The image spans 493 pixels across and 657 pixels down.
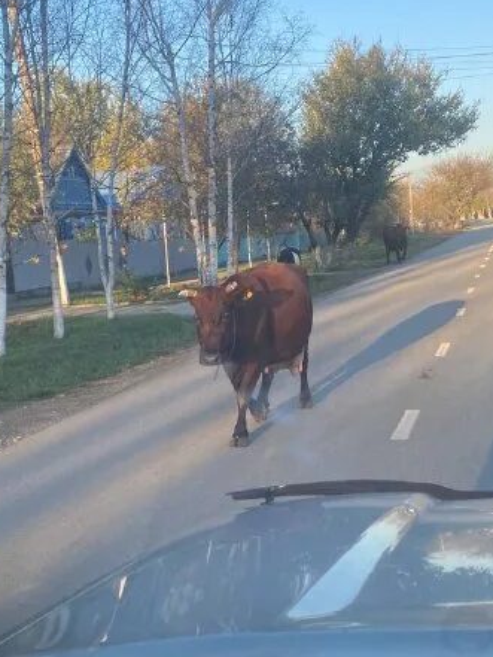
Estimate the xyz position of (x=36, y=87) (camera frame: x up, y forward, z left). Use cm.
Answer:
(488, 2319, 425)

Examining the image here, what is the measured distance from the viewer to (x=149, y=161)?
121ft

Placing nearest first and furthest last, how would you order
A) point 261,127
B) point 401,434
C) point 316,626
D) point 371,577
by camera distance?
point 316,626, point 371,577, point 401,434, point 261,127

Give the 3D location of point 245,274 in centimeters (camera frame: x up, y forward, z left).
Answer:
(53, 1142, 2)

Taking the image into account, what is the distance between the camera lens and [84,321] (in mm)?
27093

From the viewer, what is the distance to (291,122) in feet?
127

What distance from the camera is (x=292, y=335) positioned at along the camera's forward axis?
11.9 metres

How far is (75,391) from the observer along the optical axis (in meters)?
15.9

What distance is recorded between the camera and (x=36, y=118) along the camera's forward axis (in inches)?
924

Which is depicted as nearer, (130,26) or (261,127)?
(130,26)

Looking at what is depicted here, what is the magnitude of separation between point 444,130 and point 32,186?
81.2ft

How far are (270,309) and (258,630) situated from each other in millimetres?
8812

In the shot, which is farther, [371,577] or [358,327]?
[358,327]

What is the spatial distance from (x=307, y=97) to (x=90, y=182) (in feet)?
67.0

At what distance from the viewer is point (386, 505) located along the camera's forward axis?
4.28 metres

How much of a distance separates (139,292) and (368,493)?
96.3ft

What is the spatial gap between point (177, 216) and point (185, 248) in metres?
15.5

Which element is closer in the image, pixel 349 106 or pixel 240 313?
pixel 240 313

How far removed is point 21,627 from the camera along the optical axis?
3.30 m

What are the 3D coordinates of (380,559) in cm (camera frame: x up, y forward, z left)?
(-69, 340, -40)

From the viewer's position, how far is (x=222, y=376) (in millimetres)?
16311

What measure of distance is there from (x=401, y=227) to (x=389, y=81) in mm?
6720

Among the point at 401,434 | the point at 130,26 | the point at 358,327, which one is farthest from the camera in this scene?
the point at 130,26
